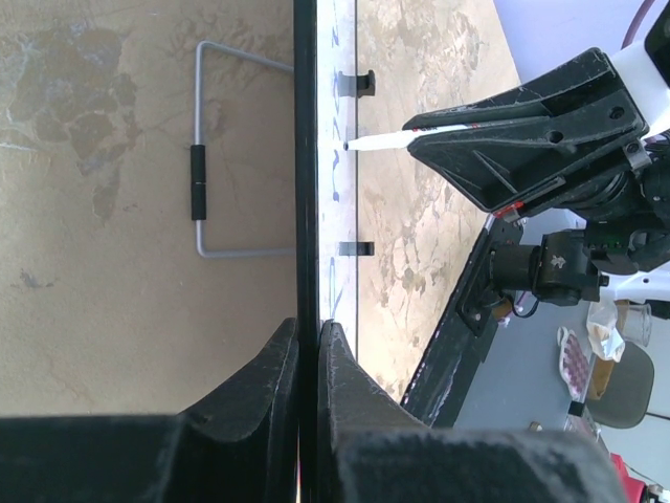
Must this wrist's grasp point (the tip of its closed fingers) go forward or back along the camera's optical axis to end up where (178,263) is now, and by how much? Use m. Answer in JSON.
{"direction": "forward", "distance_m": 0.165}

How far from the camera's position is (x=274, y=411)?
0.259 ft

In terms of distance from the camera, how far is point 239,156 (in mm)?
344

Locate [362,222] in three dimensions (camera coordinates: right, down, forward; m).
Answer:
(0.027, -0.029, 0.448)

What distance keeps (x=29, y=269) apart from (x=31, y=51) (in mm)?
121

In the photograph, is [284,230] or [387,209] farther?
[387,209]

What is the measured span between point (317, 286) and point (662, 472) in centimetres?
277.4

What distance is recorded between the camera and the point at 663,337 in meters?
2.350

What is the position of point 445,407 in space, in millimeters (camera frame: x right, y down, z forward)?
(137, 193, 556)

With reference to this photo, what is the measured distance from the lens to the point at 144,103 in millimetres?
293

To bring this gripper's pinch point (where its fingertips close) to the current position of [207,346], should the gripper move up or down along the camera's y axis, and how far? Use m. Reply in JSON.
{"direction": "down", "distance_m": 0.044}

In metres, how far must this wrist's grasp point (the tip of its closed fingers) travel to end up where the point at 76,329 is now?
0.192

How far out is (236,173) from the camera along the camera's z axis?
34.2 centimetres

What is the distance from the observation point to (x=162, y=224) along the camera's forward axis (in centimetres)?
30.4

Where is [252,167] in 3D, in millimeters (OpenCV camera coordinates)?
(-64, -66, 353)

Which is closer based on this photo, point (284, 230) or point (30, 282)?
point (30, 282)

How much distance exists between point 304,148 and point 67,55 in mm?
226

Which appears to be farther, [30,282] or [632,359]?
[632,359]

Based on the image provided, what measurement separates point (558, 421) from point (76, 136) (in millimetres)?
905

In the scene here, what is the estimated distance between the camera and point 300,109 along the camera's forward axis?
0.113m

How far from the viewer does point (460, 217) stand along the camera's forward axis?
0.578m

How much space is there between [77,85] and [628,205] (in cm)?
37.2

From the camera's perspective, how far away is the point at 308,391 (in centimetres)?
11.4

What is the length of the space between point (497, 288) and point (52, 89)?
0.542m

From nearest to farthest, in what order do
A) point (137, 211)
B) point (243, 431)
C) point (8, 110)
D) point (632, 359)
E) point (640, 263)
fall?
1. point (243, 431)
2. point (8, 110)
3. point (137, 211)
4. point (640, 263)
5. point (632, 359)

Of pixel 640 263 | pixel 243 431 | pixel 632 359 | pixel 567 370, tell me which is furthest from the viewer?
pixel 632 359

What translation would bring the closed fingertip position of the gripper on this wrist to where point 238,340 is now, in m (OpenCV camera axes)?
(-0.068, 0.043, 0.202)
